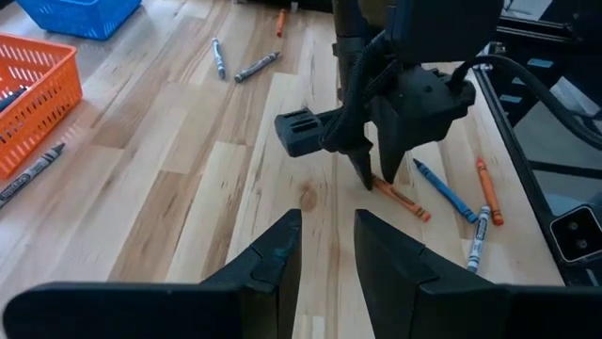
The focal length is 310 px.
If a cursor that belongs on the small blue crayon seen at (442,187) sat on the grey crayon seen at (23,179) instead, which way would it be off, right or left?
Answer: left
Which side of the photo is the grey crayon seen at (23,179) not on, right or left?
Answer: right
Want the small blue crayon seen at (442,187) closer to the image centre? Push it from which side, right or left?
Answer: right
